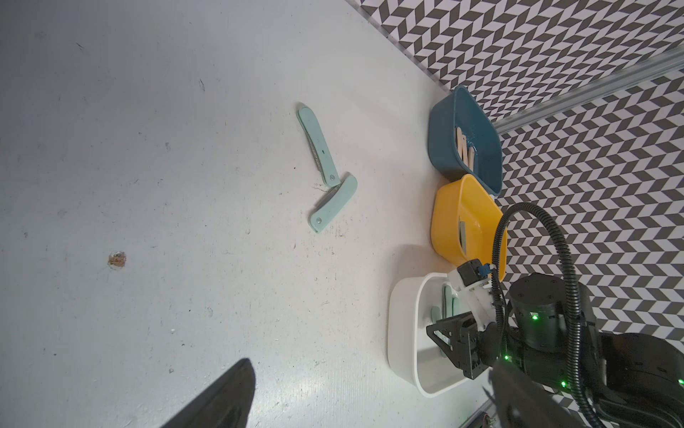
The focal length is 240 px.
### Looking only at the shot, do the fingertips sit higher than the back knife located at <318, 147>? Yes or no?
No

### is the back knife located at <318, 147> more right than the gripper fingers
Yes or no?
No

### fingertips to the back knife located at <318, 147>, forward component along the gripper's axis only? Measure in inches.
10.5 inches

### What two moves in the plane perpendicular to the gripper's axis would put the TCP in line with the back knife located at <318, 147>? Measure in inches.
2.3 inches left / 1.4 inches up

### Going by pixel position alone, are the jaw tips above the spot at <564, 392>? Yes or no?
Yes

